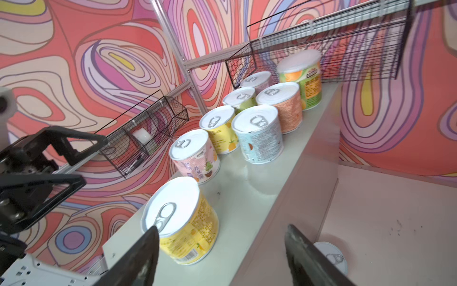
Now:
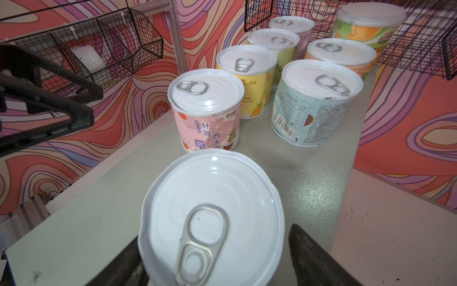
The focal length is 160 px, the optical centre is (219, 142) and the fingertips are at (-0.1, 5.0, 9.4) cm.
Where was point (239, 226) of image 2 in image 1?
[179, 208]
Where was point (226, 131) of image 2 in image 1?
[201, 164]
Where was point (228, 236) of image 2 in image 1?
[174, 212]
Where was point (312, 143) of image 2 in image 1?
[264, 160]
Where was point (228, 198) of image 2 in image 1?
[178, 198]
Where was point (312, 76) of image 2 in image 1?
[249, 119]
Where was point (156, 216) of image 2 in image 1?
[149, 212]
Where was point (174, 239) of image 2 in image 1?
[153, 218]
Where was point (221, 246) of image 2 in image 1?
[170, 217]
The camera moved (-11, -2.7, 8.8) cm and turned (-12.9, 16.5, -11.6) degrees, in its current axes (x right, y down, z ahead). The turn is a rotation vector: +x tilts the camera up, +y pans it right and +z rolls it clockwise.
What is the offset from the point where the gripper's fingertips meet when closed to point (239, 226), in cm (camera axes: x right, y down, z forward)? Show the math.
Match in image 1: (179, 208)
Lens distortion: small
Without the rotation = (179, 208) rotated by (12.9, -16.5, 11.6) degrees = (119, 160)
Parallax in x = 119 − 239 = -120 px
Pixels from centre = 119 − 219 = -100 px
Depth = (focal length × move right − pixels from centre × move ahead) / parallax = (160 × (-11) − (-100) × 8.8) / (-120) = (-1760 − (-880)) / (-120) = -880 / (-120) = 7.3 cm
Right of the camera ≈ 0.9 cm
Down from the camera ≈ 3.6 cm
From the fingertips = (right, down, depth) − fingertips = (0.9, 3.6, 7.3) − (-0.1, 5.0, 9.4) = (1.0, -1.4, -2.1) cm
Between the fingers? no
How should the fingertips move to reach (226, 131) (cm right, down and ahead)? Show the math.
Match in image 1: (201, 164)
Lens distortion: small
Without the rotation = (201, 164) rotated by (12.9, -16.5, 11.6) degrees = (151, 119)
Parallax in x = 151 − 226 = -75 px
Pixels from centre = 151 − 219 = -68 px
Depth = (focal length × move right − pixels from centre × move ahead) / parallax = (160 × (-11) − (-68) × 8.8) / (-75) = (-1760 − (-598.4)) / (-75) = -1161.6 / (-75) = 15.5 cm
Right of the camera = (x − centre x) × depth / focal length = (226 − 219) × 15.5 / 160 = 0.7 cm
Down from the camera = (y − centre y) × depth / focal length = (131 − 142) × 15.5 / 160 = -1.1 cm
From the fingertips = (right, down, depth) − fingertips = (0.7, -1.1, 15.5) − (-0.1, 5.0, 9.4) = (0.8, -6.1, 6.1) cm
Between the fingers? no
